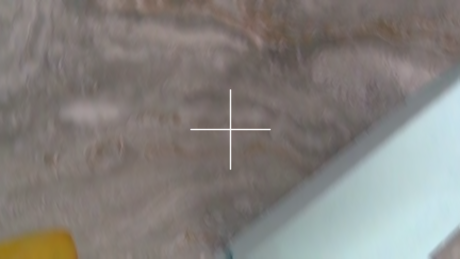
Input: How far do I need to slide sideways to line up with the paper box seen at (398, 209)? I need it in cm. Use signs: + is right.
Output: 4.2
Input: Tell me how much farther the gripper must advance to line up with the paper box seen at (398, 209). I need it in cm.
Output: 4.9
